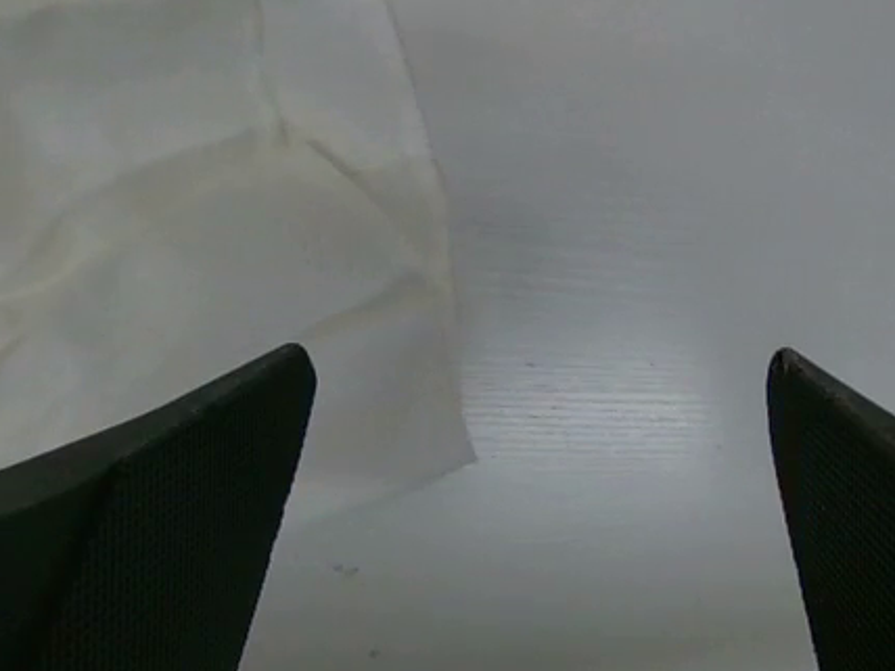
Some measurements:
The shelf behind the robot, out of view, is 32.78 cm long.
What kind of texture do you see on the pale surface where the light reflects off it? Fine horizontal lines, like grain
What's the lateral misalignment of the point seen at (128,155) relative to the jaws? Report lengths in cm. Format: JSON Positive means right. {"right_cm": -12.5}
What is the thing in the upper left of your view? A thin, creased cream cloth
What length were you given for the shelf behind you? 32.78 cm
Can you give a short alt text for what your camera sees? A creased, thin cream cloth lies on a pale surface, with two dark gripper fingers at the lower corners.
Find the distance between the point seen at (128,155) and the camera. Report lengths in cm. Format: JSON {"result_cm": 24.2}
